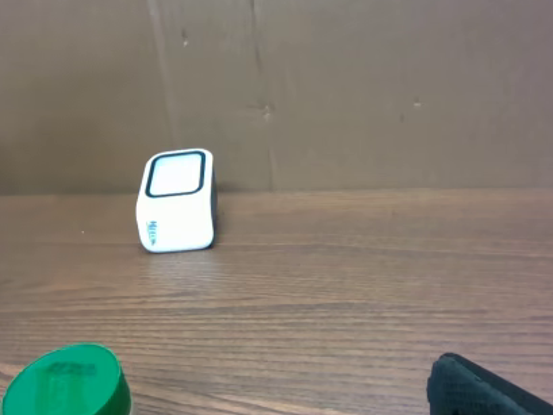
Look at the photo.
- The spot at [276, 183] is further than the spot at [511, 137] by how much? Reply in plain English.
- By about 0.088 m.
- The spot at [379, 207] is further than the spot at [87, 412] by how much? Reply in plain English.
- By about 0.370 m.
- The spot at [175, 285] is further than the spot at [534, 402] by how much? Reply in plain English.
- By about 0.374 m.
- So is the spot at [265, 3] further from the camera than 0.36 m, would you say? Return a boolean.
- true
